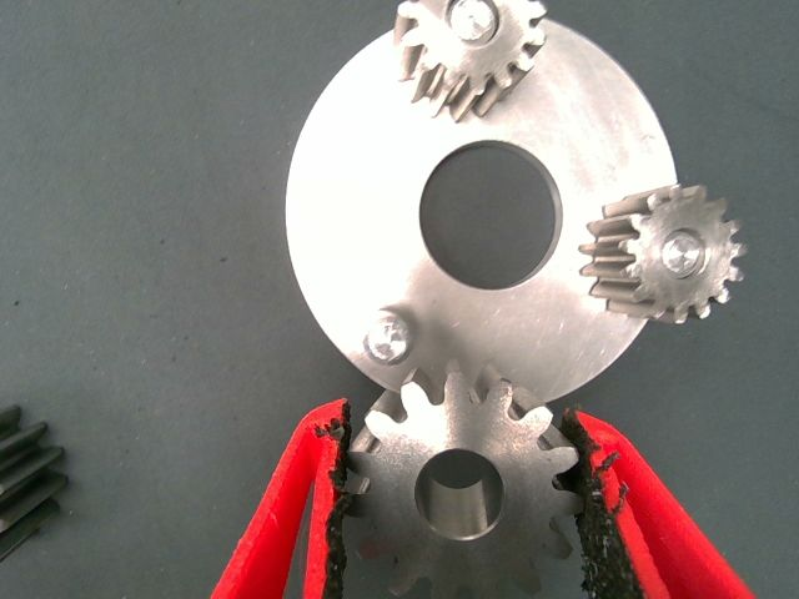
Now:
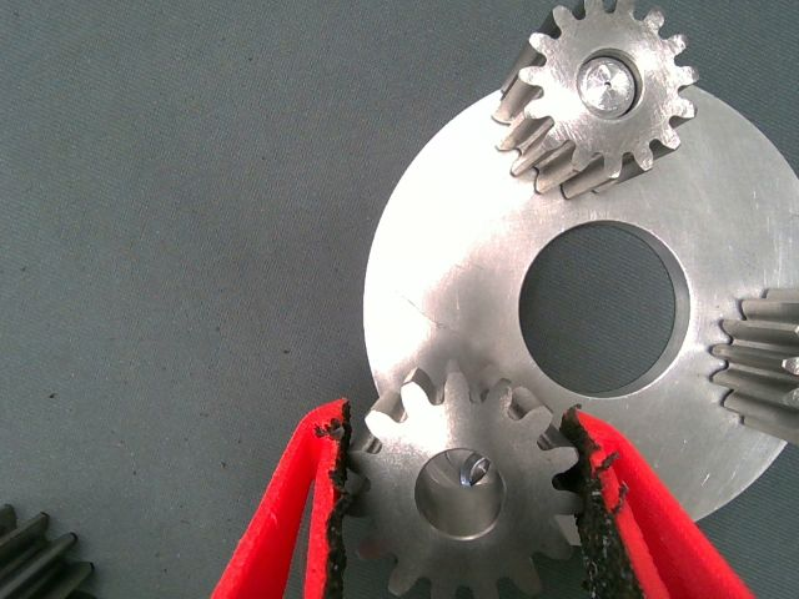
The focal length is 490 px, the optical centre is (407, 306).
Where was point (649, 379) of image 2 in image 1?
[532, 274]
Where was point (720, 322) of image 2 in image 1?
[588, 225]
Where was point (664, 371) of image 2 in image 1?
[543, 266]
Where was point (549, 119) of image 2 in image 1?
[423, 46]
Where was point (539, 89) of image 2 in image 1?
[415, 21]
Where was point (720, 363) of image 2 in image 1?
[588, 259]
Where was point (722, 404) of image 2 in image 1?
[590, 293]
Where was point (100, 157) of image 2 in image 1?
[46, 91]
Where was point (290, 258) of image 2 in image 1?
[222, 179]
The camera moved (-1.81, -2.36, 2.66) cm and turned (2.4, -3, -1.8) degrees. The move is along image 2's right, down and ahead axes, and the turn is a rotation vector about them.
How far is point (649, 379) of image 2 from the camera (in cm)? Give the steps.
Match in image 1: (532, 274)
Lens distortion: small
Without the rotation = (532, 274) rotated by (-2.4, 3, 1.8) degrees = (560, 299)
Disparity in x = 560 - 649 = -89 px
Pixels from centre = 560 - 407 = 153 px
Depth = (focal length * move right - pixels from centre * move ahead) / disparity = (490 * (-1.81) - 153 * 2.66) / (-89) = (-886.9 - 406.98) / (-89) = -1293.88 / (-89) = 14.5 cm
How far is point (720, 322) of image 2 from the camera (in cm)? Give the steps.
Match in image 1: (588, 225)
Lens distortion: small
Without the rotation = (588, 225) rotated by (-2.4, 3, 1.8) degrees = (619, 251)
Disparity in x = 619 - 720 = -101 px
Pixels from centre = 619 - 407 = 212 px
Depth = (focal length * move right - pixels from centre * move ahead) / disparity = (490 * (-1.81) - 212 * 2.66) / (-101) = (-886.9 - 563.92) / (-101) = -1450.82 / (-101) = 14.4 cm
